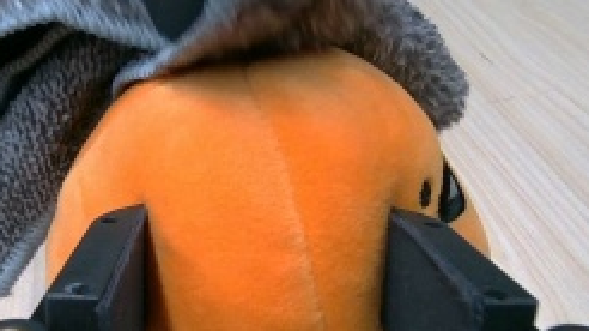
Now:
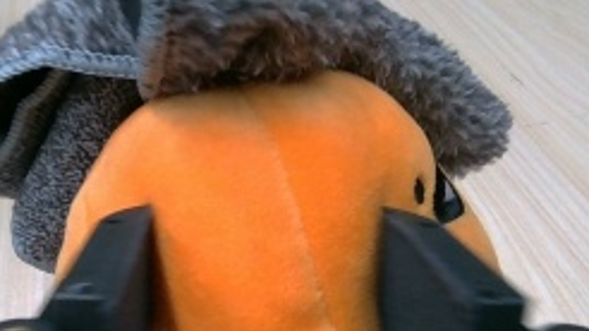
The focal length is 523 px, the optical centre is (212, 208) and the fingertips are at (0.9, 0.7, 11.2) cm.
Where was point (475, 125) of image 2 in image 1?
[443, 93]
